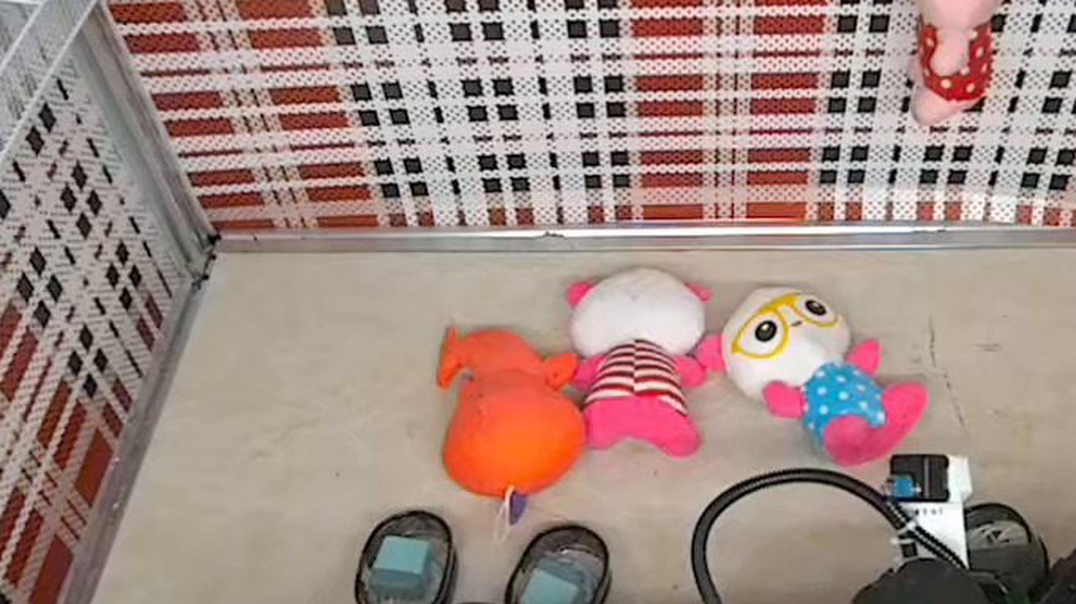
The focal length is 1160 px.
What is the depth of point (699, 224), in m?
1.282
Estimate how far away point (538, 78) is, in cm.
113.7
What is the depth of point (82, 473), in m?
1.057
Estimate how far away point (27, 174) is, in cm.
98.8
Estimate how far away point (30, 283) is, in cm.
98.8
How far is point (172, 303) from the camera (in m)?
1.250
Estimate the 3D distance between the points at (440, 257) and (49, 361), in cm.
39.2
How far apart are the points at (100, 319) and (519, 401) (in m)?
0.434
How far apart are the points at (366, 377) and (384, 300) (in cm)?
11.7
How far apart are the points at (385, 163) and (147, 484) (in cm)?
39.6
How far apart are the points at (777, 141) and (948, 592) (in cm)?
67.7
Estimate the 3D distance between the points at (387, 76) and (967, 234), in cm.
64.5
